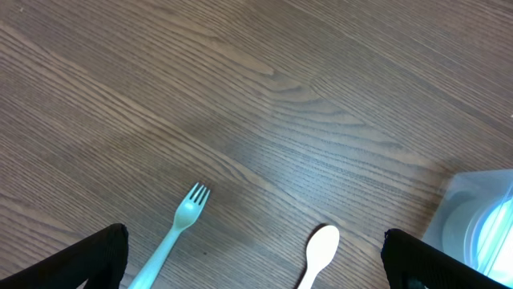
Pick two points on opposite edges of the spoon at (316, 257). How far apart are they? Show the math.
Actual size ≈ 2.9 cm
Edges: (306, 254), (330, 262)
Size in pixels = √((330 - 306)² + (262 - 254)²) = 25 px
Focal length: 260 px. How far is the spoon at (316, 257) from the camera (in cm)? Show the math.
Distance = focal length × actual size / size in pixels = 260 × 2.9 / 25 = 30.2 cm
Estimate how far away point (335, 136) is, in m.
0.323
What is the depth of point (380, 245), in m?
0.313
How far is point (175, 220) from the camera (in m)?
0.296
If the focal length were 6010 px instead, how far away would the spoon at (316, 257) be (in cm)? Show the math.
Distance = focal length × actual size / size in pixels = 6010 × 2.9 / 25 = 697.2 cm
